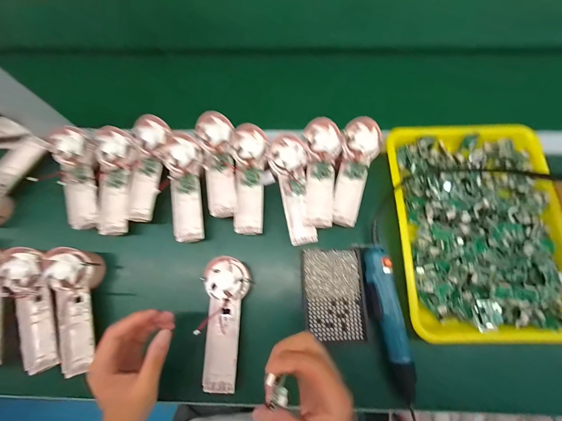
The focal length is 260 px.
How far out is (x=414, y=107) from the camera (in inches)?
36.57

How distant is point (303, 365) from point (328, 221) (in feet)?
0.713

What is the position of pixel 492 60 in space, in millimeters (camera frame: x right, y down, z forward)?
(623, -445, 770)

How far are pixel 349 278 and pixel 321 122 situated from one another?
255mm

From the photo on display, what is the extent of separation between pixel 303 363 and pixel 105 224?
1.192ft

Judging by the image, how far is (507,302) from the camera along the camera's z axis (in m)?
0.361

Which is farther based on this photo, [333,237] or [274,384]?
[333,237]

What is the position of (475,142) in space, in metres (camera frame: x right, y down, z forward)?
(0.331, -0.116, 0.444)

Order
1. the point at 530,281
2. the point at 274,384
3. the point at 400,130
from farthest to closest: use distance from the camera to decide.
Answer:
the point at 400,130 > the point at 530,281 > the point at 274,384

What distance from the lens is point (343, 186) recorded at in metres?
0.428

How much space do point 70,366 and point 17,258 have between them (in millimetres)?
174

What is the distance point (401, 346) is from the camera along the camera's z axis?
35.3 cm

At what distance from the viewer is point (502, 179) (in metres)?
0.432

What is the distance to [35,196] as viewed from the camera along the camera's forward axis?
444 mm

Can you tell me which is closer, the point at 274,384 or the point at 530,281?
the point at 274,384

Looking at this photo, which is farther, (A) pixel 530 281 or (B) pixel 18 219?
(B) pixel 18 219

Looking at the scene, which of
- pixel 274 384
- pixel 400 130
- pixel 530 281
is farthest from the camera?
pixel 400 130

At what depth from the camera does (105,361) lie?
272mm

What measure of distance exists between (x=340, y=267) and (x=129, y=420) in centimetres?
31.1

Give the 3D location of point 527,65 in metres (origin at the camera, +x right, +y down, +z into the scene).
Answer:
(0.680, -0.400, 0.720)

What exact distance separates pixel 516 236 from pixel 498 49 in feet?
2.224

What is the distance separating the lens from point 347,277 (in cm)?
39.0

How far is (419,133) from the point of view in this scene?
0.444m
